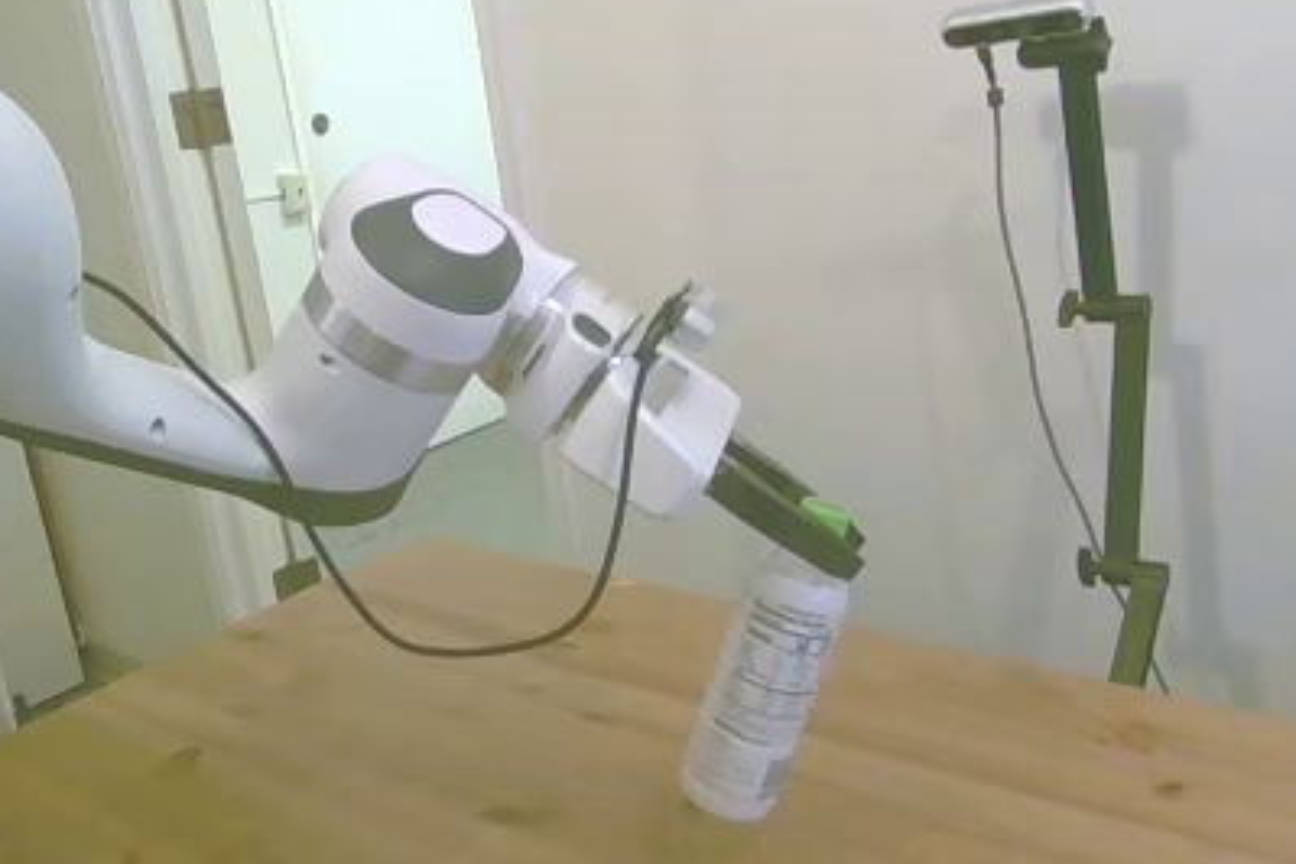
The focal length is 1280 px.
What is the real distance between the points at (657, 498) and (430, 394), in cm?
12.4
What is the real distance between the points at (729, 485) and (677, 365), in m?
0.123
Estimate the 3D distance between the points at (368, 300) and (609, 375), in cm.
12.5
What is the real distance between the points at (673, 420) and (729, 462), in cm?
4.5
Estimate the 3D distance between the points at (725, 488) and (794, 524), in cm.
4.3
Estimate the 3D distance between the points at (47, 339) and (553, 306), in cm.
26.8
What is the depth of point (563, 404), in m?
0.652
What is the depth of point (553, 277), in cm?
70.5
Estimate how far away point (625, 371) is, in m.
0.669
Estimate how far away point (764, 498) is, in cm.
70.1
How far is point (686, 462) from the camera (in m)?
0.632
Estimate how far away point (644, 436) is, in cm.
63.5
